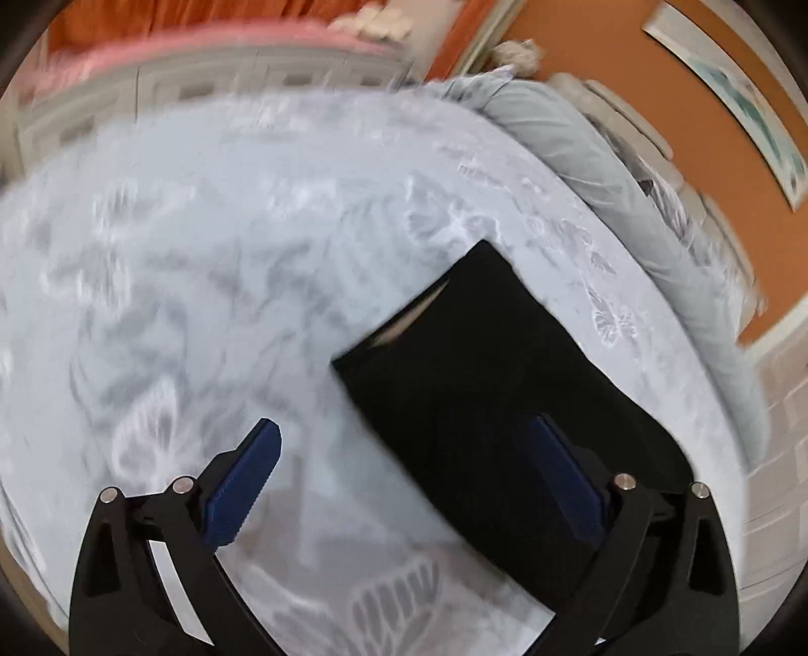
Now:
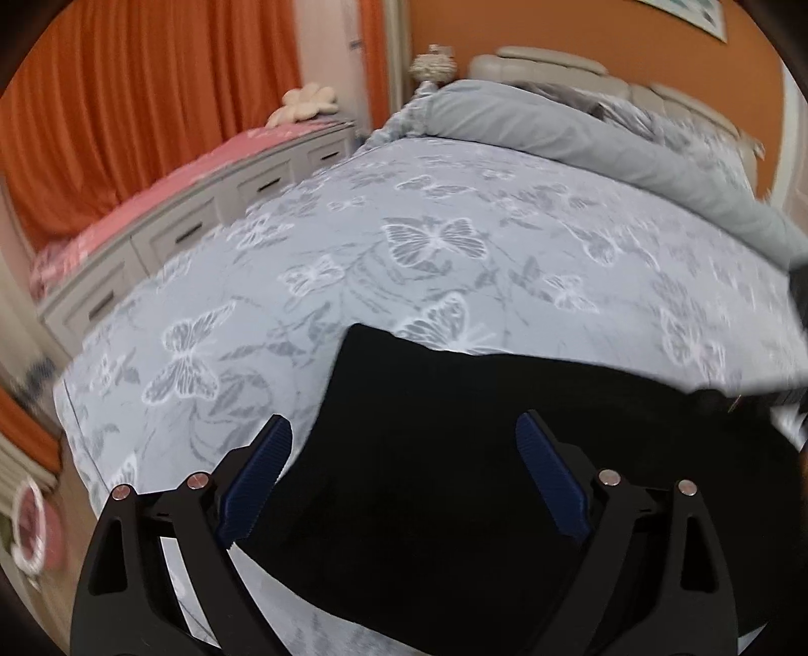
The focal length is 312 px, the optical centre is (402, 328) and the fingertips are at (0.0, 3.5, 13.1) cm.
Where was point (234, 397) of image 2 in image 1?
[140, 326]
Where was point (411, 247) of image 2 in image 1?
[429, 222]
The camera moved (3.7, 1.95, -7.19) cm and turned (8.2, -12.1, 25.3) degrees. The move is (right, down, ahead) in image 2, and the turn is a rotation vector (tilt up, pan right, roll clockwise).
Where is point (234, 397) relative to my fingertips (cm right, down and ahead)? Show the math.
Same point in image 1: (140, 326)
Lens distortion: too large to triangulate
Depth by eye ≈ 22.3 cm
Right of the camera ≈ -13.7 cm
Down from the camera ≈ 5.7 cm
Offset = (right, down, depth) − fingertips = (-13.7, 5.7, 22.3) − (0.0, 3.5, 13.1) = (-13.7, 2.2, 9.2) cm
Between the fingers? no
